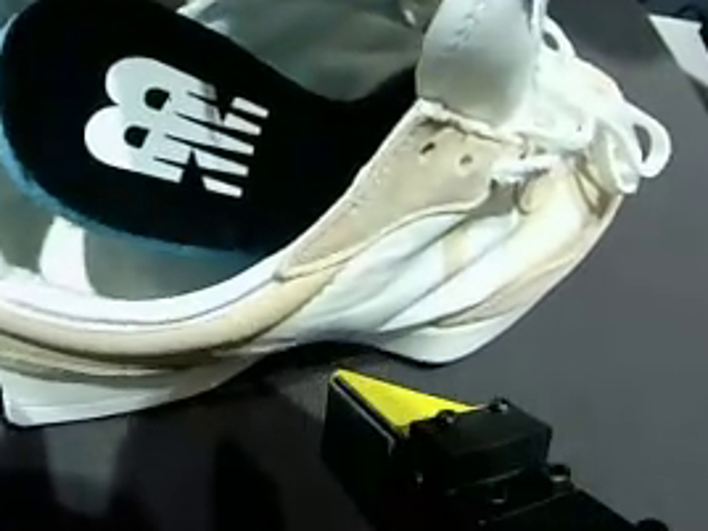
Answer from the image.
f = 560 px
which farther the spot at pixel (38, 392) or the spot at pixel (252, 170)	the spot at pixel (38, 392)
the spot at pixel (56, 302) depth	10.1 cm
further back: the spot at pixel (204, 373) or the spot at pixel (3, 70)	the spot at pixel (204, 373)
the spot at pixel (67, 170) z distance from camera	8.9 cm
